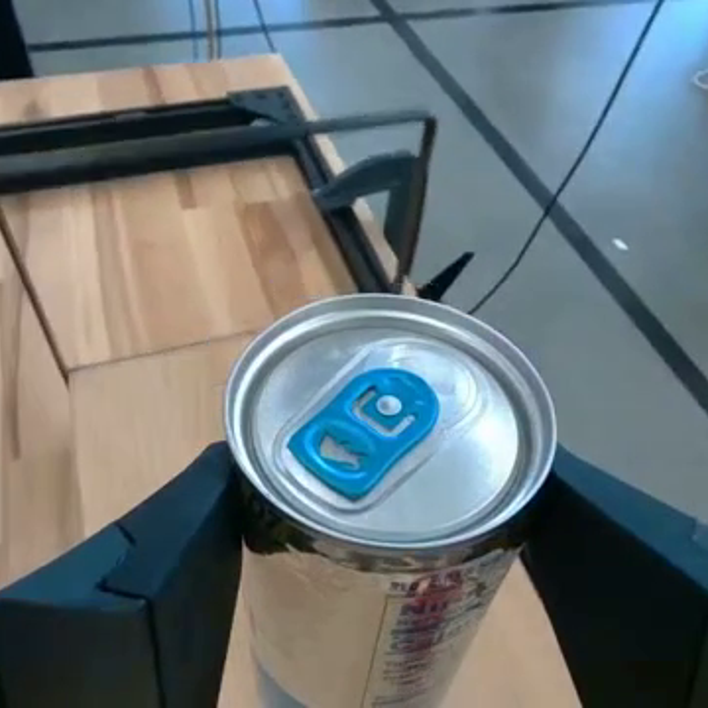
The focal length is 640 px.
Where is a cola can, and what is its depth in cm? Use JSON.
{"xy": [390, 412], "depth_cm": 10.1}
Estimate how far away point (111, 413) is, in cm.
34.7
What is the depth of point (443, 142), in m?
2.116
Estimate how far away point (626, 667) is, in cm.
7.3
